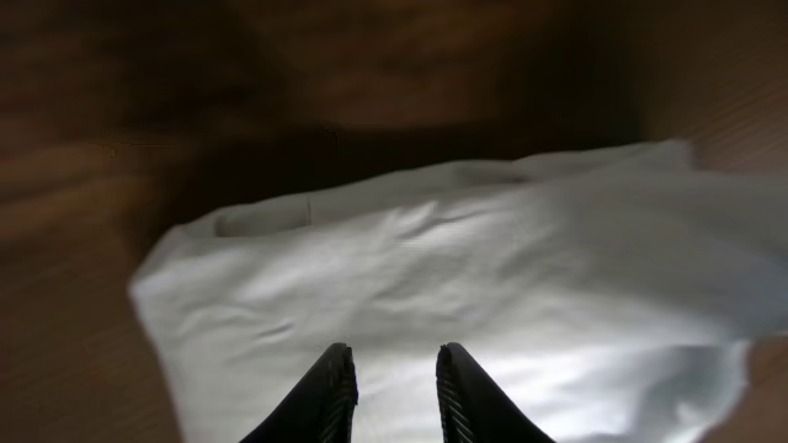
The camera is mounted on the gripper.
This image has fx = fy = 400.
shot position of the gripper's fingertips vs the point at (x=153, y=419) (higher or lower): higher
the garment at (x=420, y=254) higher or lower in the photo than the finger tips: higher
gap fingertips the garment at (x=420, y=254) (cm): 5
